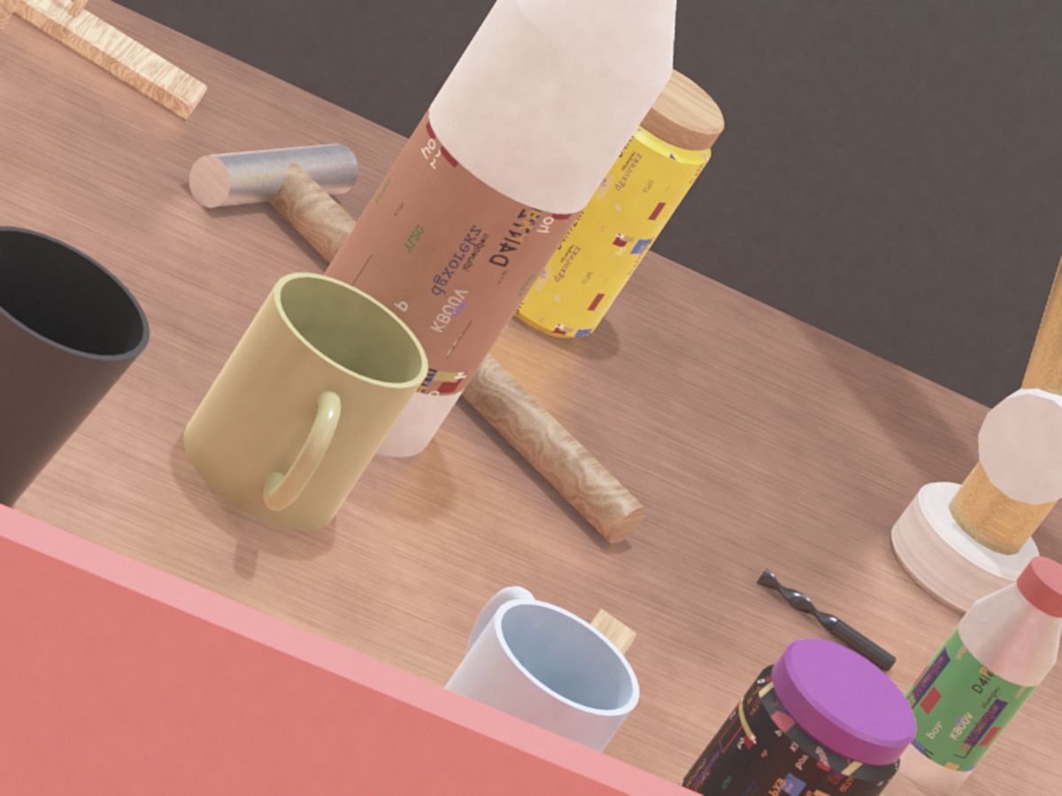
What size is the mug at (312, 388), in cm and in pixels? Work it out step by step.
Real size ≈ 11.9 cm
Endpoints: (235, 506), (371, 298)
Apparent size = √((371 − 235)² + (506 − 298)²) = 249 px
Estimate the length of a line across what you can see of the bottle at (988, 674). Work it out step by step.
Real size ≈ 4.8 cm
Endpoints: (945, 641), (1025, 702)
Apparent size = √((1025 − 945)² + (702 − 641)²) = 101 px
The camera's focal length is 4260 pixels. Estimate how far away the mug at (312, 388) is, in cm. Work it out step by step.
Depth = focal length × real size / apparent size = 4260 × 11.9 / 249 = 203.6 cm
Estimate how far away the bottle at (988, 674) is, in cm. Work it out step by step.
Depth = focal length × real size / apparent size = 4260 × 4.8 / 101 = 202.5 cm
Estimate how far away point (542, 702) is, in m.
1.818
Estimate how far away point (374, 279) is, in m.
2.030
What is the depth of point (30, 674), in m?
1.592
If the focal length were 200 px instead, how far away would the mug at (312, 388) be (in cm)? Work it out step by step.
Depth = focal length × real size / apparent size = 200 × 11.9 / 249 = 9.6 cm
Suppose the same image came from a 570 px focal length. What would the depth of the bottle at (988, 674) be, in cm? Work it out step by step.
Depth = focal length × real size / apparent size = 570 × 4.8 / 101 = 27.1 cm
